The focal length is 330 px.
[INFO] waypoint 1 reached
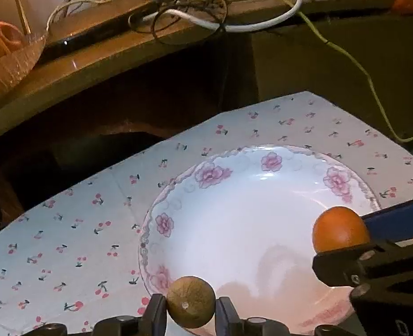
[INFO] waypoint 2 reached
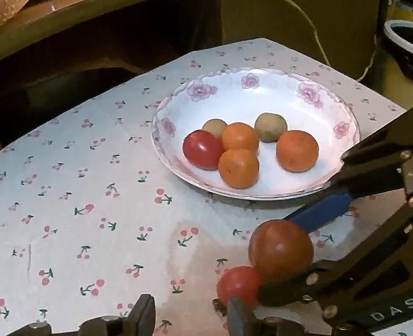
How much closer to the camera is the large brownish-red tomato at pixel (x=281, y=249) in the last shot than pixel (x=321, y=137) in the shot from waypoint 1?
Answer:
16.0 cm
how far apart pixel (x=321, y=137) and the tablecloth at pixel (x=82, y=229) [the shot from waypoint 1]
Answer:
27.0 cm
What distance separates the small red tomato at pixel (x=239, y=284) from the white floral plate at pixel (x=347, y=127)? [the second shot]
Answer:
17.9 cm
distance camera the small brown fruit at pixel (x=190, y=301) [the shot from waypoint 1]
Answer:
13.9 cm
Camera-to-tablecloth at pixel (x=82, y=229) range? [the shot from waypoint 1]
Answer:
31.1 cm
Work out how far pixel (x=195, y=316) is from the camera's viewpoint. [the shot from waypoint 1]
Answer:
13.7 cm
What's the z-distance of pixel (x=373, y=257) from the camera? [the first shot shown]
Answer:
10.8 cm
